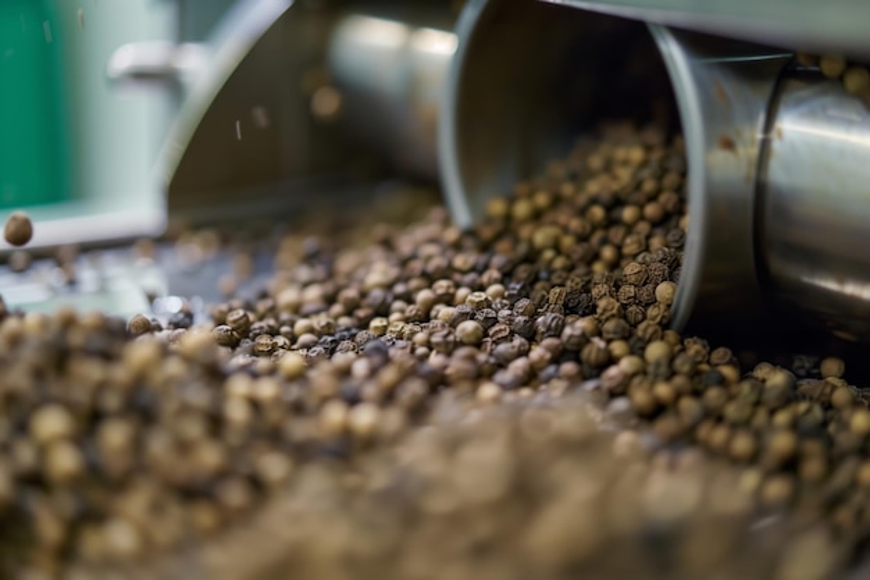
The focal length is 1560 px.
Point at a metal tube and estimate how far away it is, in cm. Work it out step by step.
Location: (392, 85)
Endpoints: (370, 15), (419, 174)
Apparent size = √((419 − 370)² + (174 − 15)²) = 166 px
Real size ≈ 4.8 cm
Depth = focal length × real size ÷ apparent size = 1560 × 4.8 ÷ 166 = 45.1 cm
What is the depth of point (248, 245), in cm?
44.2
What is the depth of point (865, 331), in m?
0.329
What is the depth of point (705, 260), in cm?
32.5
